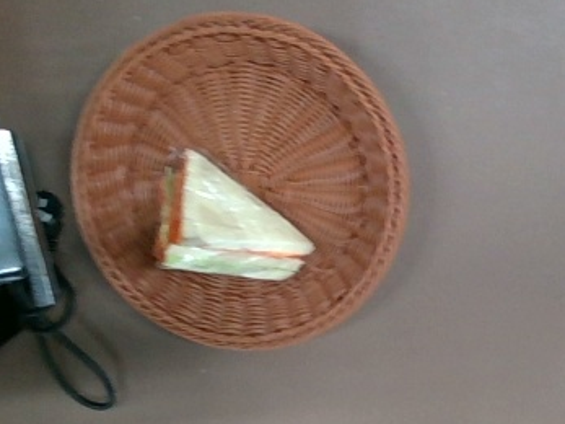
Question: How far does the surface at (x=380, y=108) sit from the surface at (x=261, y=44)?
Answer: 114 mm

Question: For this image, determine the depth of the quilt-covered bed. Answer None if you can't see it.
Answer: None

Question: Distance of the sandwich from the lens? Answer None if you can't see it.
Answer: 524 mm

